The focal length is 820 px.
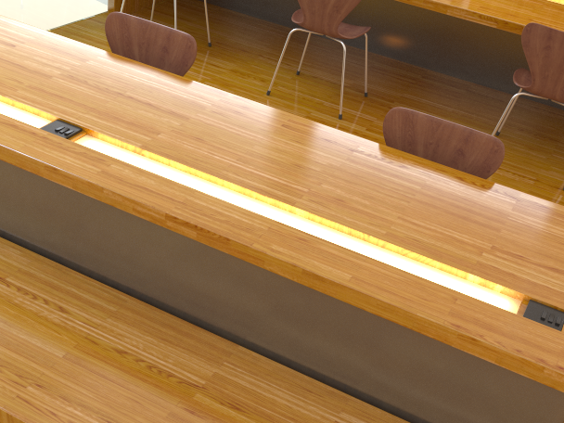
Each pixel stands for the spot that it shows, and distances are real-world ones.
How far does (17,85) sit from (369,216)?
1.20 meters

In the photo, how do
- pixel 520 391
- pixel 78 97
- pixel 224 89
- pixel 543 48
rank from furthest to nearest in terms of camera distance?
1. pixel 224 89
2. pixel 543 48
3. pixel 78 97
4. pixel 520 391

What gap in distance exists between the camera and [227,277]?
82.7 inches

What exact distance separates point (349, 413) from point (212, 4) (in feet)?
12.7

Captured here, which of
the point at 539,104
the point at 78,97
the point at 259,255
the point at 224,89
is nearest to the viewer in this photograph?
the point at 259,255

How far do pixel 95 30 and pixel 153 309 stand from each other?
289 cm

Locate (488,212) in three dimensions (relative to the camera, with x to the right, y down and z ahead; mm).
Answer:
(575, 5, 2317)

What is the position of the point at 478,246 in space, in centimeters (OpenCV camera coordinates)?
(51, 9, 216)

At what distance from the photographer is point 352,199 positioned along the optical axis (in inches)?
89.3

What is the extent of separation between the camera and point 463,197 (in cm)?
237

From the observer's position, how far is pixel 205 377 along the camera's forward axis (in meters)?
2.04

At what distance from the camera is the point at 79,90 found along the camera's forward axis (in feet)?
8.57

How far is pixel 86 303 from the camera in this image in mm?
2214

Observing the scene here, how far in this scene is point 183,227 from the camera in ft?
6.83

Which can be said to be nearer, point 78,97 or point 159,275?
point 159,275

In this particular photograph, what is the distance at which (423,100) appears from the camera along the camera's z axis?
14.8 feet

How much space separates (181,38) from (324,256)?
4.09 feet

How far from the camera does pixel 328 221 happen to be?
2.17 meters

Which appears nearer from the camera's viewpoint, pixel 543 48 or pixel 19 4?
pixel 543 48

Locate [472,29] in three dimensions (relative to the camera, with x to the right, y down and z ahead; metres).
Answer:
(1.07, -1.02, 4.70)

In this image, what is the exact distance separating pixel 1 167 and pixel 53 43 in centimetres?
77

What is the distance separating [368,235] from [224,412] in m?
0.58
